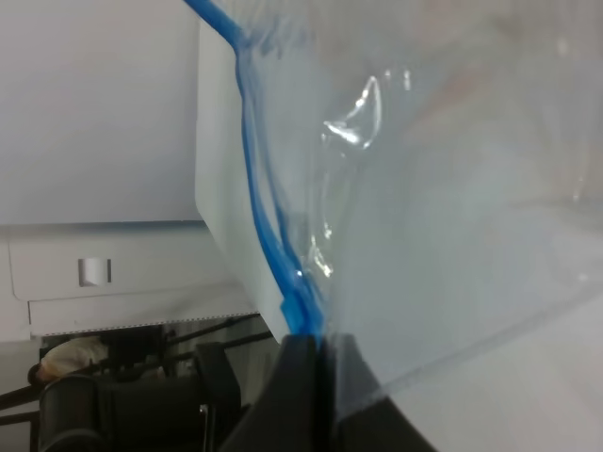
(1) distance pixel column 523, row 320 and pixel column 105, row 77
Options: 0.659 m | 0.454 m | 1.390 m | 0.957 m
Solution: 0.659 m
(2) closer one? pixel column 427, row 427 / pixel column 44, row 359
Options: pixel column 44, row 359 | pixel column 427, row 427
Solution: pixel column 427, row 427
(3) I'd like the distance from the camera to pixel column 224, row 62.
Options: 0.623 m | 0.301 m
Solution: 0.623 m
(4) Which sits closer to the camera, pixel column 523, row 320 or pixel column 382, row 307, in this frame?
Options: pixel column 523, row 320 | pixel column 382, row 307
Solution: pixel column 523, row 320
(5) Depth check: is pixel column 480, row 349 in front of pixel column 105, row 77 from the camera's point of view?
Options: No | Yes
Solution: Yes
